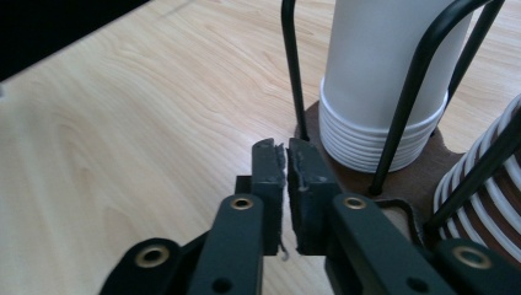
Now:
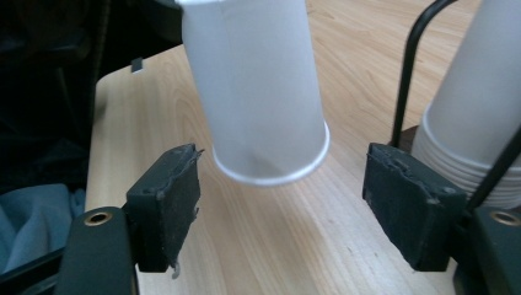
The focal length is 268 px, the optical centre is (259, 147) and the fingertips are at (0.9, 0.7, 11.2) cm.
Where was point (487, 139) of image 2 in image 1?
[379, 104]
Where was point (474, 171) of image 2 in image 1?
[376, 137]
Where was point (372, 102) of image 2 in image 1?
[275, 84]
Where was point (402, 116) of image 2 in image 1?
[300, 90]
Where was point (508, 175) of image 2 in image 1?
[405, 134]
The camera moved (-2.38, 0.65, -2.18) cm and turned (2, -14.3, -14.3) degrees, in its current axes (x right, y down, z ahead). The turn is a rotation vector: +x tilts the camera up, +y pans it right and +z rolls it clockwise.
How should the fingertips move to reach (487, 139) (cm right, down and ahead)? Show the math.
In image 1: (379, 104)
Lens distortion: small
Without the rotation = (379, 104) rotated by (-2, 14.3, 14.3) degrees = (478, 152)
Shift in y = 152 - 139 = 13 px
Pixels from centre = 152 - 147 = 5 px
Depth = (focal length · move down - pixels from centre · move ahead) / shift = (268 · 0.65 - 5 · (-2.18)) / 13 = (174.2 - (-10.9)) / 13 = 185.1 / 13 = 14.2 cm
Right of the camera = (x - centre x) · depth / focal length = (487 - 259) · 14.2 / 268 = 12.1 cm
Down from the camera = (y - centre y) · depth / focal length = (139 - 147) · 14.2 / 268 = -0.4 cm
From the fingertips = (right, down, depth) - fingertips = (12.1, -0.4, 14.2) - (0.9, 0.7, 11.2) = (11.2, -1.1, 3.0) cm
Is that point where the fingertips would close? no
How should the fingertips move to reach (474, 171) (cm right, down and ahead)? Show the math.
In image 1: (376, 137)
Lens distortion: small
Without the rotation = (376, 137) rotated by (-2, 14.3, 14.3) degrees = (464, 189)
Shift in y = 189 - 171 = 18 px
Pixels from centre = 189 - 147 = 42 px
Depth = (focal length · move down - pixels from centre · move ahead) / shift = (268 · 0.65 - 42 · (-2.18)) / 18 = (174.2 - (-91.56)) / 18 = 265.76 / 18 = 14.8 cm
Right of the camera = (x - centre x) · depth / focal length = (474 - 259) · 14.8 / 268 = 11.9 cm
Down from the camera = (y - centre y) · depth / focal length = (171 - 147) · 14.8 / 268 = 1.3 cm
From the fingertips = (right, down, depth) - fingertips = (11.9, 1.3, 14.8) - (0.9, 0.7, 11.2) = (11.0, 0.6, 3.6) cm
Is that point where the fingertips would close? no
